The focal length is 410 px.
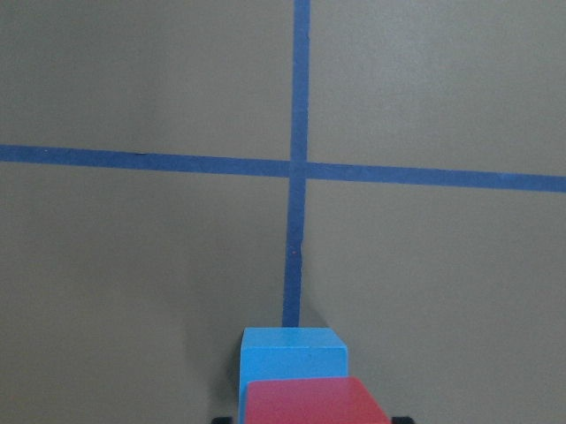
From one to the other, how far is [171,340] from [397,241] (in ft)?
0.47

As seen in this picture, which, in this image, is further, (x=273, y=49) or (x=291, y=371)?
(x=273, y=49)

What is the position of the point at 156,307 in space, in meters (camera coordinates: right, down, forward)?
(-0.072, 0.053, 0.232)

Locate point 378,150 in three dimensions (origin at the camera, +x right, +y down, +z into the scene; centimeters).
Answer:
(5.7, -3.8, 24.5)

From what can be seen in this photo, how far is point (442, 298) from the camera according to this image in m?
0.24

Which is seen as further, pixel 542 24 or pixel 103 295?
pixel 542 24

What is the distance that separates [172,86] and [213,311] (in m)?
0.14

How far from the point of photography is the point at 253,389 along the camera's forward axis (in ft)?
0.55

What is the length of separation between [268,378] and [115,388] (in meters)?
0.10

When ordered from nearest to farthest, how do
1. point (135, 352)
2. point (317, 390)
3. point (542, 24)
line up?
point (317, 390) < point (135, 352) < point (542, 24)

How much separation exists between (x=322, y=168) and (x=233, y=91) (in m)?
0.07

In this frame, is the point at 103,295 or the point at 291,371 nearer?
the point at 291,371

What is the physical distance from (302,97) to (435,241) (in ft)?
0.38

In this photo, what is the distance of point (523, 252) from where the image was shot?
243 millimetres

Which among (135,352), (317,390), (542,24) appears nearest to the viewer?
(317,390)

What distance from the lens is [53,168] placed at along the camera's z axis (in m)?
0.24

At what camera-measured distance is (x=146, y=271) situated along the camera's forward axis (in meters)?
0.23

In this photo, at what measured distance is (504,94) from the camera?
25.1 cm

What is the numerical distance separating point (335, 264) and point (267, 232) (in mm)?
44

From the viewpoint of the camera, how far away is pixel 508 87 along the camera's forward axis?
0.25 m

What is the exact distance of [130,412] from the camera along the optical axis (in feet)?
0.74

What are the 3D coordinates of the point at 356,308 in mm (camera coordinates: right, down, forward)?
(43, 55, 237)

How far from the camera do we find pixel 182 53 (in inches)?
9.68
